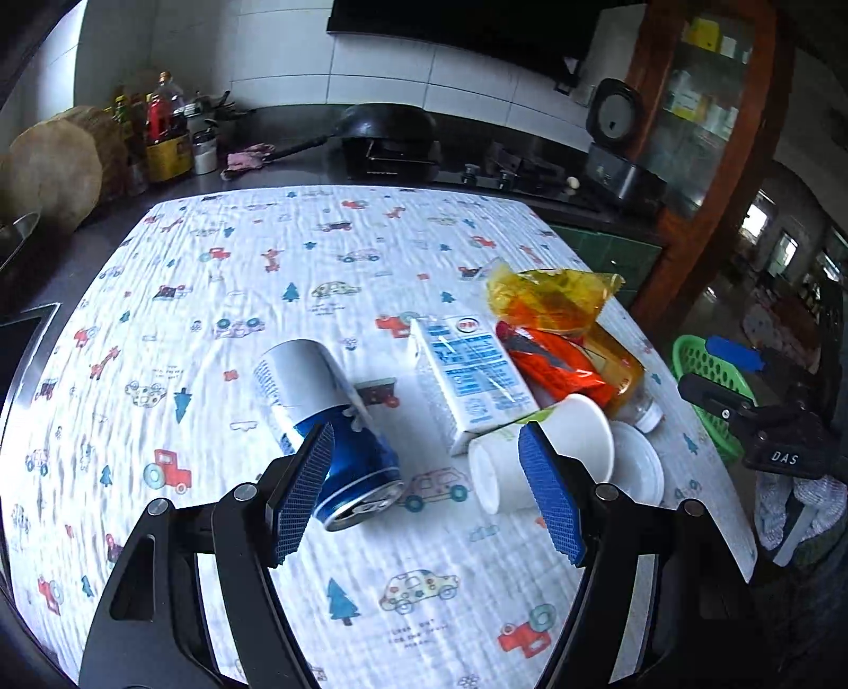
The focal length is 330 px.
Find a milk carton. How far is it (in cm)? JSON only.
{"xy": [467, 377], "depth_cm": 23.2}
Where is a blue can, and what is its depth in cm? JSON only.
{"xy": [360, 455], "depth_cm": 15.7}
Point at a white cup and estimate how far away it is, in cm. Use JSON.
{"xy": [580, 438], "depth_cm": 18.2}
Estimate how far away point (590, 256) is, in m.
0.889
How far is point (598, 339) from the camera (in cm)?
25.7
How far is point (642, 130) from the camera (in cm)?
92.0
